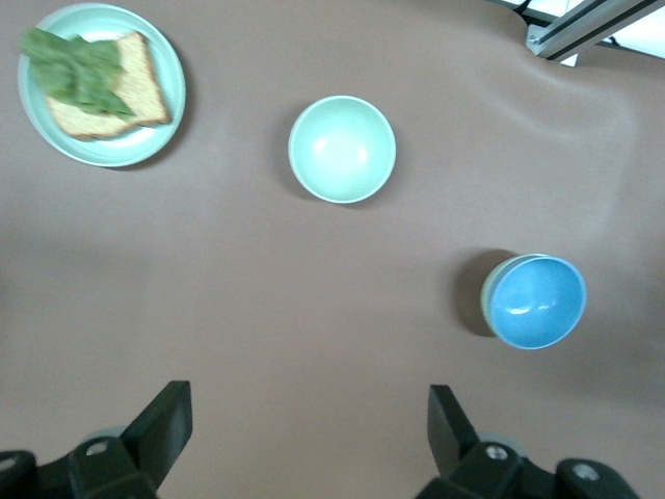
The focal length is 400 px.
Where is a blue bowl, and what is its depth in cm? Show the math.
Position in the image: (534, 295)
Edge pixels: (481, 301), (585, 301)
Size in pixels = 585 - 481 = 104 px
Physical size ≈ 14.4 cm
Depth = focal length · physical size / size in pixels = 400 · 14.4 / 104 = 55.4 cm
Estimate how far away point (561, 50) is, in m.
0.54
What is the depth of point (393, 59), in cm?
55.7
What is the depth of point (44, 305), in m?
0.56
